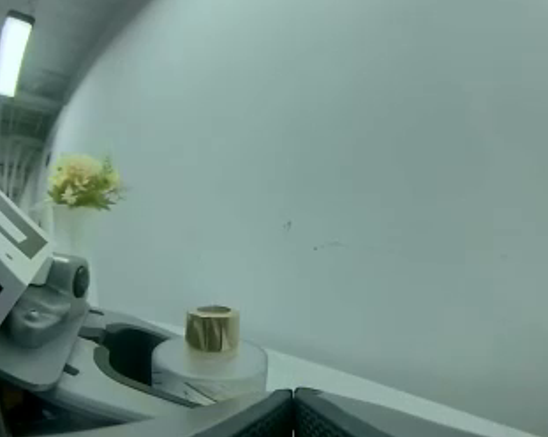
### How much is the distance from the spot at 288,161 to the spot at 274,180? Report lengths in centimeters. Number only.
4.3

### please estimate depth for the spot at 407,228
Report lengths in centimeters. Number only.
32.3

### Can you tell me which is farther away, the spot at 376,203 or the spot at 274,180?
spot at 274,180

